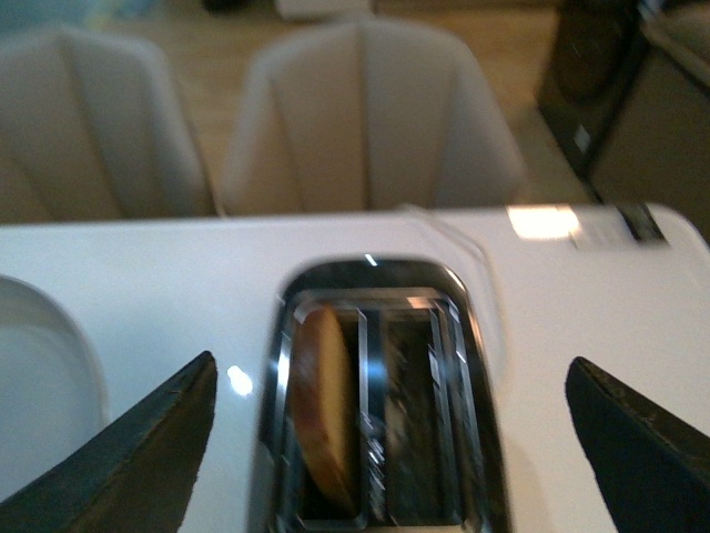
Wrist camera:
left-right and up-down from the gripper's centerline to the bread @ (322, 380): 2.7 cm to the left, 11.3 cm down
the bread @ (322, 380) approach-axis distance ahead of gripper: 11.4 cm
